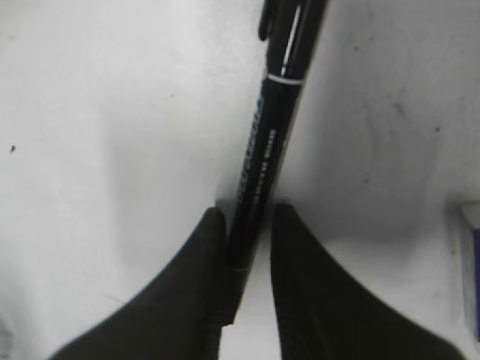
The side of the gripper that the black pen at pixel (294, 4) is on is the right.
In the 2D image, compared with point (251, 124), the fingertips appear lower.
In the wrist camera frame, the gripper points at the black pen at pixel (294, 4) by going up.
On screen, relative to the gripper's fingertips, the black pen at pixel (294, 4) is higher.
